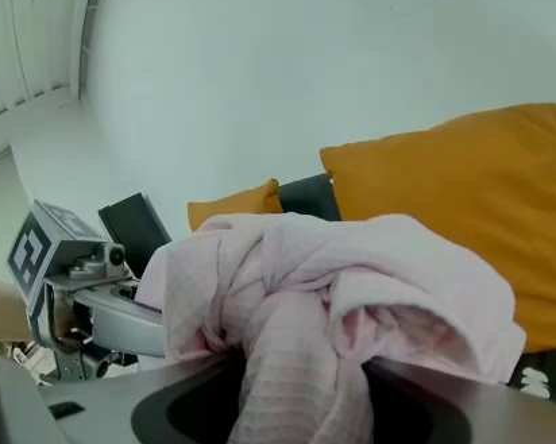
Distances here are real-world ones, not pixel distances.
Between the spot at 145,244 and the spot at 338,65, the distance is 1.932 metres.
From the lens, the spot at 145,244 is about 1.695 metres away.
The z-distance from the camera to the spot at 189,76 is 0.731 metres.
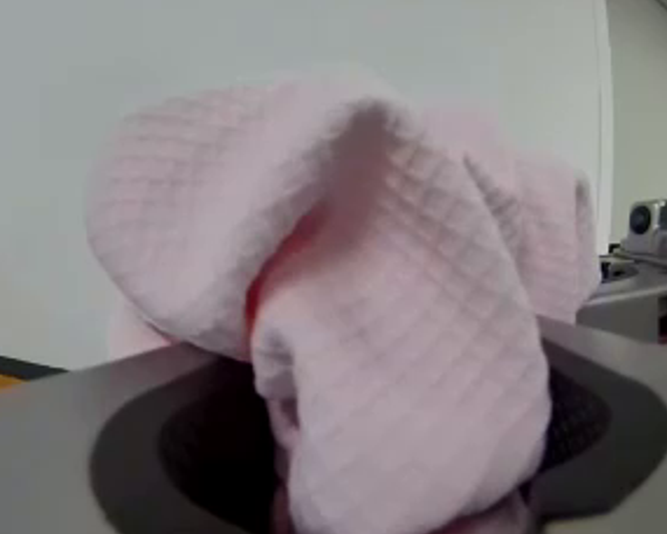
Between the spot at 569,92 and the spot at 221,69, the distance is 1.073 metres.
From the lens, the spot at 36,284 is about 0.611 metres away.
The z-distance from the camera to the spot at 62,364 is 0.647 metres.
